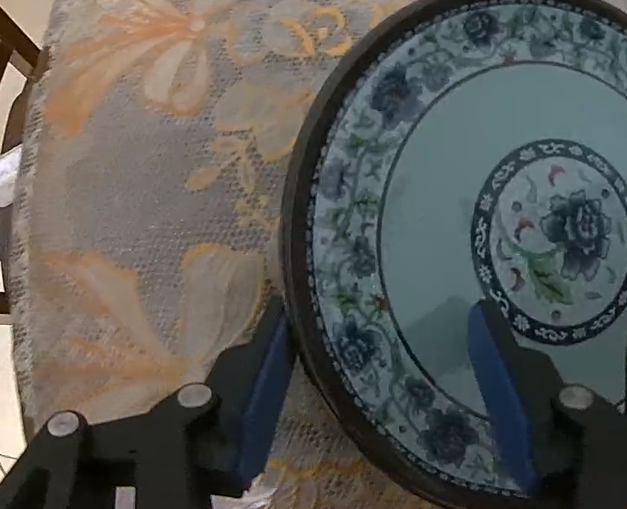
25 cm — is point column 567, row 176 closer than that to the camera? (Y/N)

Y

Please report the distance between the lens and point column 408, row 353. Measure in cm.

12.3 cm

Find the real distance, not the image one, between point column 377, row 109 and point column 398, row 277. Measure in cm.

4.8 cm

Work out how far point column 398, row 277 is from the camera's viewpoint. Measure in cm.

12.6 cm

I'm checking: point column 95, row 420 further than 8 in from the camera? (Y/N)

N

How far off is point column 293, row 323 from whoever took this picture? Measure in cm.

11.3 cm

